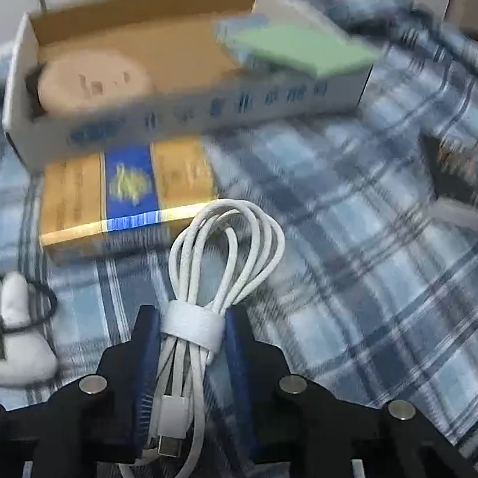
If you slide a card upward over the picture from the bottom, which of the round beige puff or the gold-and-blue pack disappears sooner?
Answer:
The gold-and-blue pack.
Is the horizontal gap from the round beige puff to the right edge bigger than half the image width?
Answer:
Yes.
